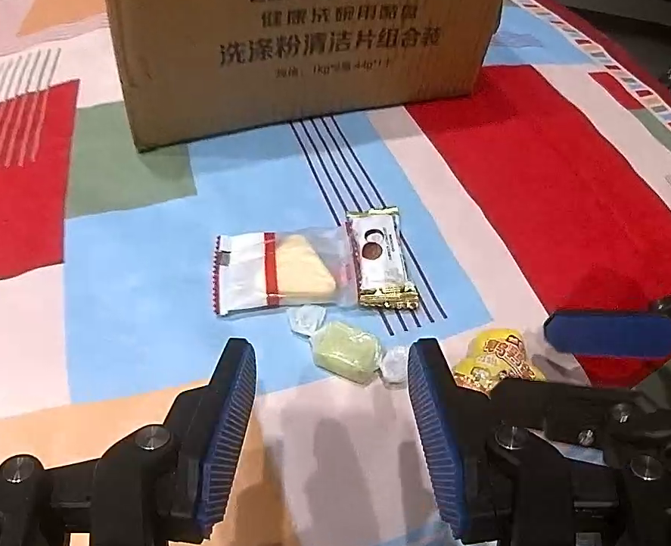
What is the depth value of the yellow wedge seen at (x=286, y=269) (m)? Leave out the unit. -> 0.195
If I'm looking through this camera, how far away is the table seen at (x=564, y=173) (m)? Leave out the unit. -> 0.276
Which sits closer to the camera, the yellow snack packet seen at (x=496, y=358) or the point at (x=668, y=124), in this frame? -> yellow snack packet seen at (x=496, y=358)
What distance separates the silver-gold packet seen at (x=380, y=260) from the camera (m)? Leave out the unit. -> 0.206
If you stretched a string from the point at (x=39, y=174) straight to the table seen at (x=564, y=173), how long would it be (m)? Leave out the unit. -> 0.327
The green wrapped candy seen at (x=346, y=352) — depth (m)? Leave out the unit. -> 0.177
